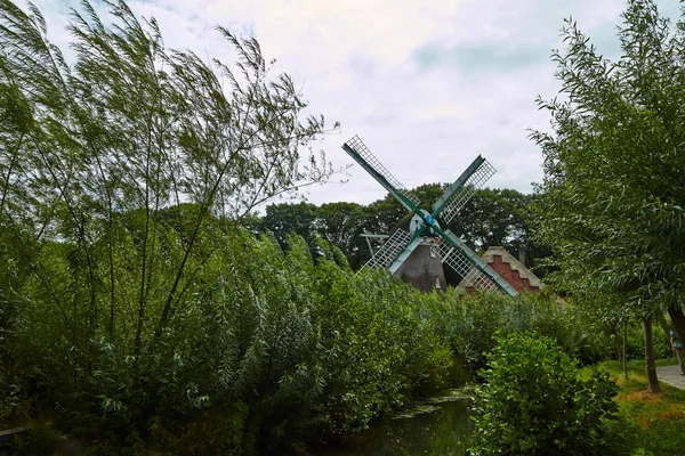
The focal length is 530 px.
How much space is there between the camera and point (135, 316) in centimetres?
633

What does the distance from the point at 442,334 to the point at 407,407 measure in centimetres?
471

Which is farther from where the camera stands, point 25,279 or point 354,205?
point 354,205

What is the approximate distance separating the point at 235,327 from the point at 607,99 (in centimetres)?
494

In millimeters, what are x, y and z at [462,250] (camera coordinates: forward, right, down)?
(24906, 5667, 1047)

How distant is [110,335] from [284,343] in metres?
2.09

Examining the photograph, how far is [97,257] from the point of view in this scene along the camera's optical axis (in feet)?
20.0

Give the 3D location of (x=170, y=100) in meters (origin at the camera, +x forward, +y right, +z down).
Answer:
(6.36, -2.07, -1.53)

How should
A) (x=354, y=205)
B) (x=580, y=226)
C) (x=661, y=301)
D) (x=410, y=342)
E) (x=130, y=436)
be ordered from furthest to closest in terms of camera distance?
(x=354, y=205) > (x=410, y=342) > (x=580, y=226) > (x=130, y=436) > (x=661, y=301)

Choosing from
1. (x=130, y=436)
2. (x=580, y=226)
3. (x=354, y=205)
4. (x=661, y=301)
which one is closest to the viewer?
(x=661, y=301)

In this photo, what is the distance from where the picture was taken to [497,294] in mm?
18094

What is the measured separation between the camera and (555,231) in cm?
770

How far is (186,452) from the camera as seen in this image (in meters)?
5.87

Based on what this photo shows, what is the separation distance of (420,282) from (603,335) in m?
13.2

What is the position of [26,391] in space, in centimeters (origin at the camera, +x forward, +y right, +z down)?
(612, -365, 189)

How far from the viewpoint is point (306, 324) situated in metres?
6.98

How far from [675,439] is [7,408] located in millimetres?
7642

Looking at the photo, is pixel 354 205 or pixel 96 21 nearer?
pixel 96 21

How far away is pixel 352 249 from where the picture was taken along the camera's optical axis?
42.6 meters

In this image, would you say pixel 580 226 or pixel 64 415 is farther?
pixel 580 226

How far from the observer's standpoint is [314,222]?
1692 inches

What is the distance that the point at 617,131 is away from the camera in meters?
5.07

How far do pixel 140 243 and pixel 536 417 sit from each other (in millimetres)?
5040
